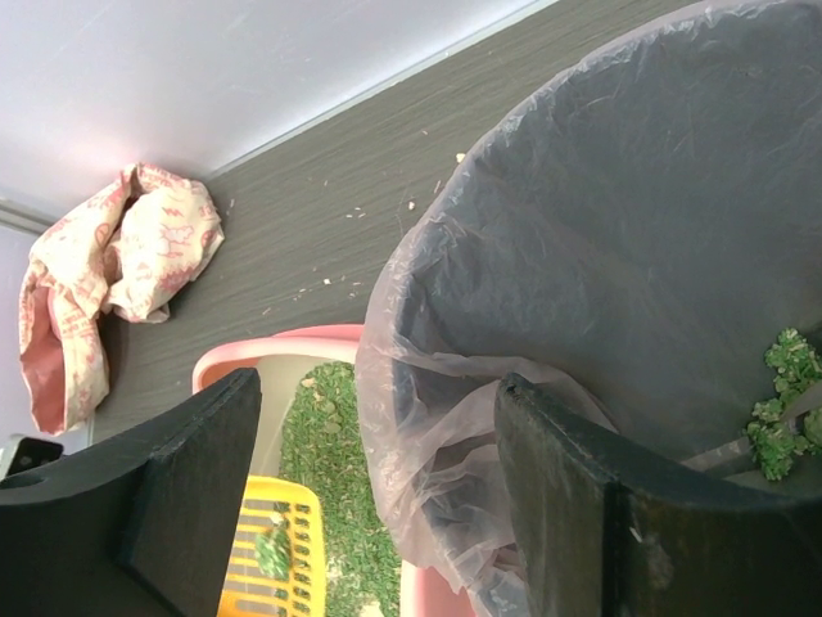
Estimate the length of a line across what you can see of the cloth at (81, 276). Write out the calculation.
Real size ≈ 17.5 cm
Edge pixels: (36, 241), (139, 321)
Apparent size = sqrt((139 - 36)^2 + (321 - 241)^2) = 130 px
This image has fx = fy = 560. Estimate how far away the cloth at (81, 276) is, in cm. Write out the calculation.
Depth = focal length * real size / apparent size = 560 * 17.5 / 130 = 75.4 cm
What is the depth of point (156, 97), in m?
0.654
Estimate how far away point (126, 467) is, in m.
0.081
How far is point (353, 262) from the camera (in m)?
0.594
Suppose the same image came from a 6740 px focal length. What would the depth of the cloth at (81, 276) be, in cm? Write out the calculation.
Depth = focal length * real size / apparent size = 6740 * 17.5 / 130 = 907.3 cm
